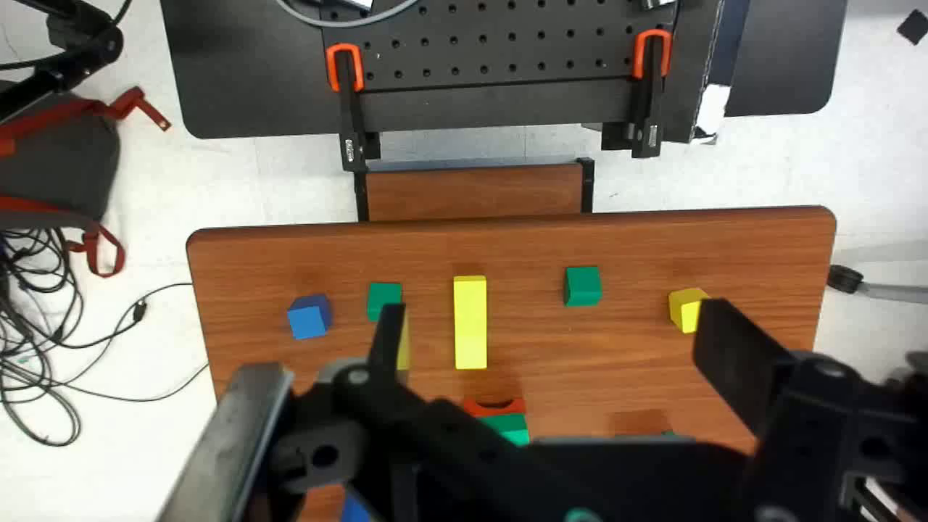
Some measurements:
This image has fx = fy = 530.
[request] With respect to the green block seen at <581, 276>, is the blue block seen at <310, 312> on the right or the left as seen in the photo?
(A) right
(B) left
[reply] B
[request] Is the green block seen at <581, 276> too broad to fit between fingers with a 0.87in opening?
(A) Yes
(B) No
[reply] A
